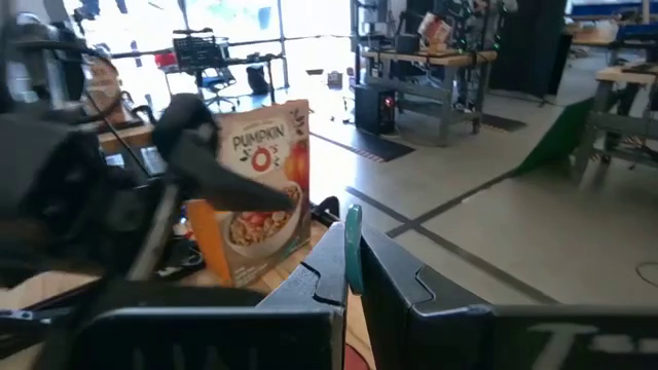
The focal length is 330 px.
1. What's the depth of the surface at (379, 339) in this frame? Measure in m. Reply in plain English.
The depth of the surface at (379, 339) is 0.080 m.
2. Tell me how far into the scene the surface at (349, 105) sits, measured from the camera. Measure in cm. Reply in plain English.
The z-distance from the camera to the surface at (349, 105) is 453.3 cm.
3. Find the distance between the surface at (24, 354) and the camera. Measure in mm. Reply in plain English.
The estimated depth of the surface at (24, 354) from the camera is 478 mm.
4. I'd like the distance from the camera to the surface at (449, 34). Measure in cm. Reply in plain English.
The z-distance from the camera to the surface at (449, 34) is 327.6 cm.
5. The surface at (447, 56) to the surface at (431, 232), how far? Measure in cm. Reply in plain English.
The distance from the surface at (447, 56) to the surface at (431, 232) is 179.5 cm.
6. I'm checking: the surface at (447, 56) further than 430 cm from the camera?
no
